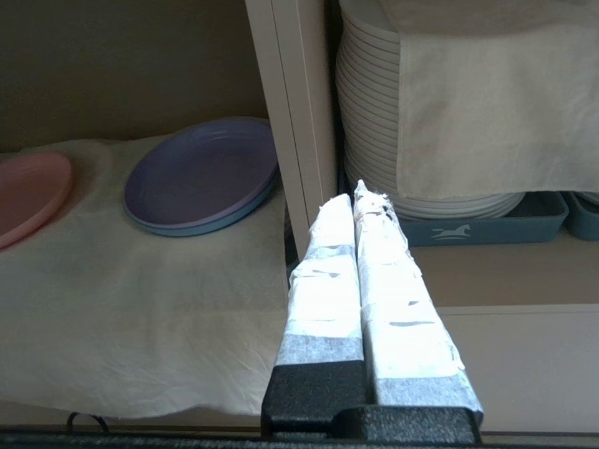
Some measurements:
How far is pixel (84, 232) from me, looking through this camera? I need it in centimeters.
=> 46.1
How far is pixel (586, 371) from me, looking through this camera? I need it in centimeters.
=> 42.6
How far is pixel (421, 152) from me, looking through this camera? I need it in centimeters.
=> 35.0
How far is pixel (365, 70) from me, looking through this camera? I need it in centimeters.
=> 33.9
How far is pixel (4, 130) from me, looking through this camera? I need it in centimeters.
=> 70.3
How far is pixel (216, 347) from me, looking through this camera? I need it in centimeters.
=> 45.3
